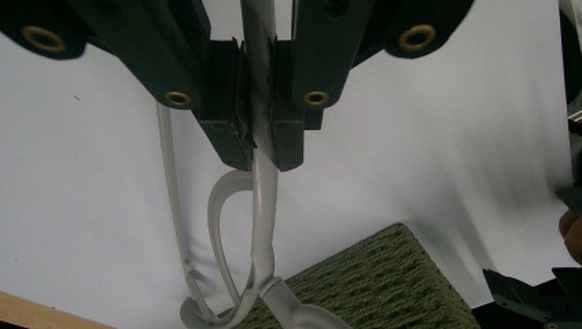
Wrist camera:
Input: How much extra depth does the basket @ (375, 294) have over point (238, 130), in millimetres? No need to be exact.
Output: 187 millimeters
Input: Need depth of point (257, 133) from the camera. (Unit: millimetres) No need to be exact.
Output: 90 millimeters
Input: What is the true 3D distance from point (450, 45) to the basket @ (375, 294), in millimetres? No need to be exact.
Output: 208 millimeters
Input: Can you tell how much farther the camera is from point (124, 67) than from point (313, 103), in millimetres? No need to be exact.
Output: 106 millimeters
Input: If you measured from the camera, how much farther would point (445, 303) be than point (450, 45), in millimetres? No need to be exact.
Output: 39 millimeters
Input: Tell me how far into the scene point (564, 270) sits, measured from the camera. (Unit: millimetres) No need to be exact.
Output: 265 millimeters
